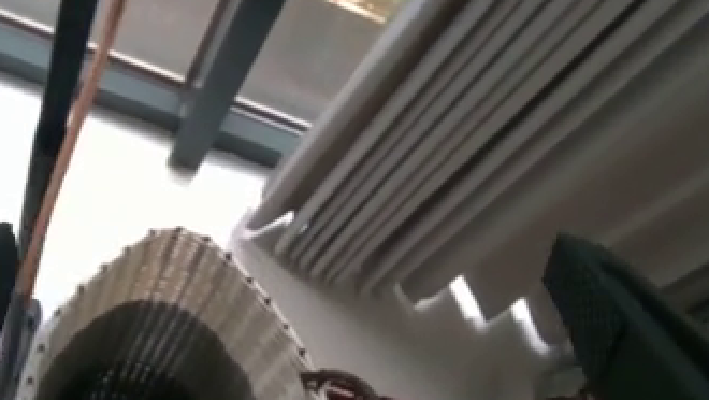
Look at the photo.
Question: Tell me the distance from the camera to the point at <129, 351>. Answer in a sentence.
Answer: The distance between the lens and the point at <129, 351> is 1052 millimeters.

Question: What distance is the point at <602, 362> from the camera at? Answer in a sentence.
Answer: The distance between the camera and the point at <602, 362> comes out to 197 millimeters.

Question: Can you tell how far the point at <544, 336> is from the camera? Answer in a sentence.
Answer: The picture puts the point at <544, 336> at a depth of 1763 millimeters.

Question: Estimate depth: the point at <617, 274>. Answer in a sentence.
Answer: The point at <617, 274> appears at a camera distance of 200 millimeters.

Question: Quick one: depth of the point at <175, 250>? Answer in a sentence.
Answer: The picture puts the point at <175, 250> at a depth of 945 millimeters.

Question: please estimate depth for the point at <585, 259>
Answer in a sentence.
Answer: Seen from the camera, the point at <585, 259> lies at a depth of 210 millimeters.

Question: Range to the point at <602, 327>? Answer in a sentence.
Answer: The estimated depth of the point at <602, 327> from the camera is 198 millimeters.

